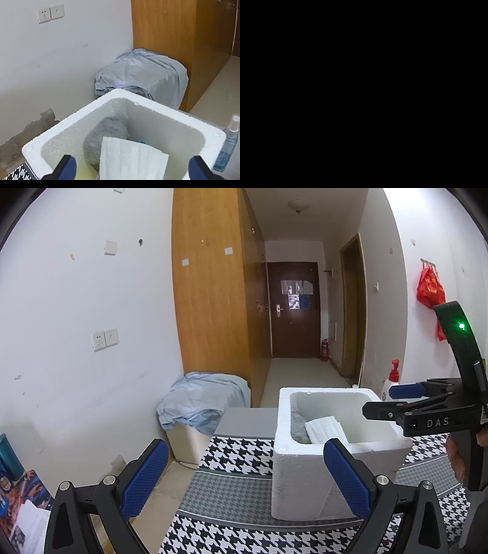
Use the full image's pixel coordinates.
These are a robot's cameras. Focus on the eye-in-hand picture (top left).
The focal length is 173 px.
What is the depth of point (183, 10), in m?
1.072
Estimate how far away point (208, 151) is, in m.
0.163
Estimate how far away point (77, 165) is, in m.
0.234
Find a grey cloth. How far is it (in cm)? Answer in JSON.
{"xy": [95, 139], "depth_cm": 23.1}
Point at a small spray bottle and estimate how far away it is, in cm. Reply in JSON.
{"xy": [228, 145], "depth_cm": 27.5}
